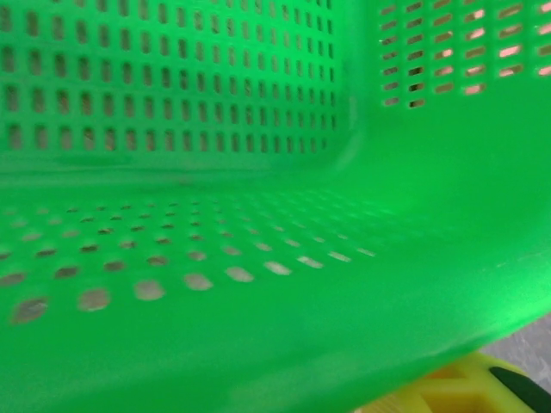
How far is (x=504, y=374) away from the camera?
6.1 centimetres

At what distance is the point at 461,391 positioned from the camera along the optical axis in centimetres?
5.8

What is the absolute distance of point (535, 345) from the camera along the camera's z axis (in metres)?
0.273

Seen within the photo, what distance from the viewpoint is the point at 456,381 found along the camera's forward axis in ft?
0.195

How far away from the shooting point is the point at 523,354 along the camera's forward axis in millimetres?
264

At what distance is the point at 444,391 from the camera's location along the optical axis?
2.28 inches

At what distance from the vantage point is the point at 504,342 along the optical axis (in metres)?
0.251
